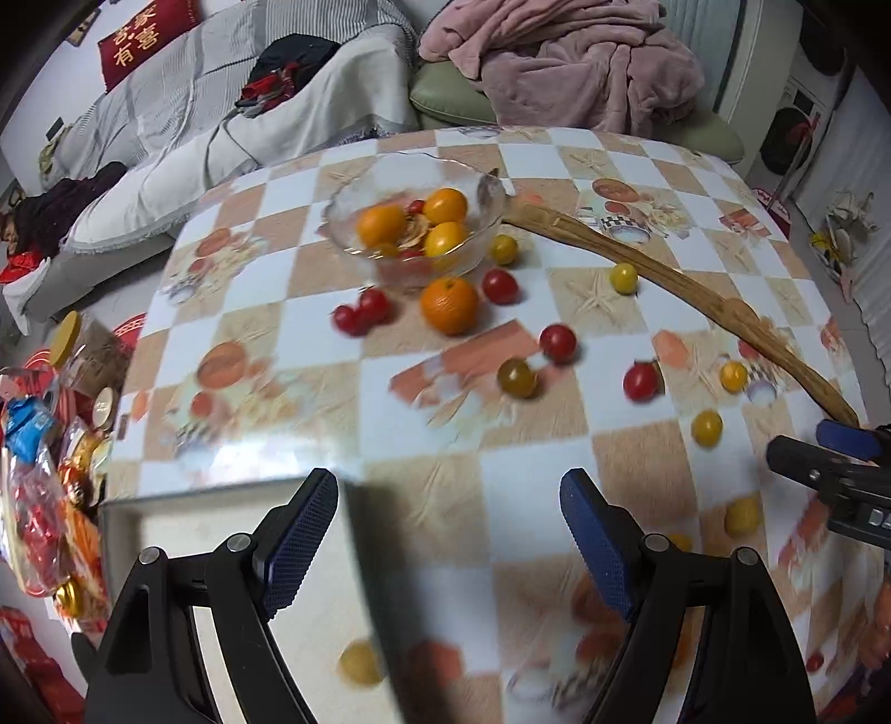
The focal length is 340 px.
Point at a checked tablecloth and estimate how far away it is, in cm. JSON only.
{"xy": [529, 490], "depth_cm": 17.6}
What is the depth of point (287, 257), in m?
0.262
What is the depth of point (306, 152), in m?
0.724
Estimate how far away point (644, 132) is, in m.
0.536
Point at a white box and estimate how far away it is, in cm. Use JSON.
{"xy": [311, 598], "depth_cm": 15.0}
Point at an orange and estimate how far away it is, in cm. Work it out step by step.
Pixel: (450, 305)
Opposite edges: (419, 307), (479, 307)
Size in pixels = 479 - 419 = 60 px
Physical size: about 3.6 cm
Depth = focal length * physical size / size in pixels = 340 * 3.6 / 60 = 20.4 cm
